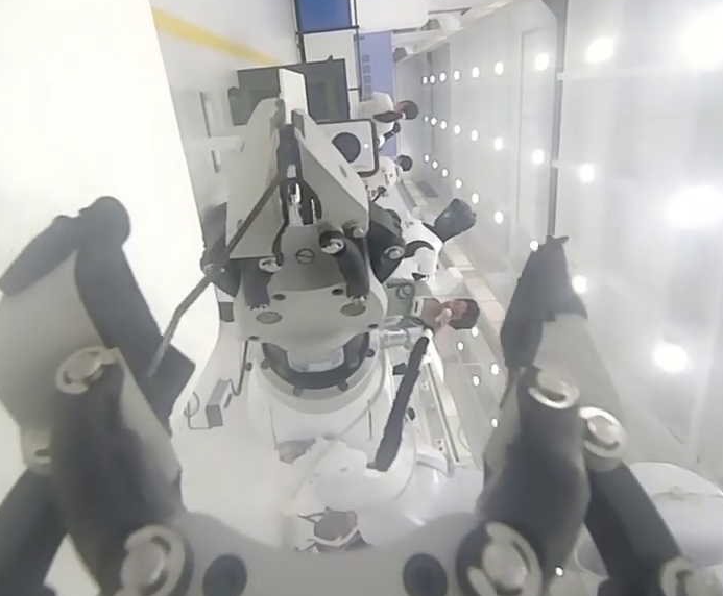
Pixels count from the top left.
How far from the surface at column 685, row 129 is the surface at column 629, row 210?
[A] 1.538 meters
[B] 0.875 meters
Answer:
B
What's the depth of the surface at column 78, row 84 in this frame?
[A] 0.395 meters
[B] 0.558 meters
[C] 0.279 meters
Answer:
A
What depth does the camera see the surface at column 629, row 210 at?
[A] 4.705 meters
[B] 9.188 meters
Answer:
A
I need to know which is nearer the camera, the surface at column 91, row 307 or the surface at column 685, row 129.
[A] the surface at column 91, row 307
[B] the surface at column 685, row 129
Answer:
A
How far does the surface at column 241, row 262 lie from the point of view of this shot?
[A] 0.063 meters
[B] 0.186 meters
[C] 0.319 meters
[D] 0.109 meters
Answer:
B
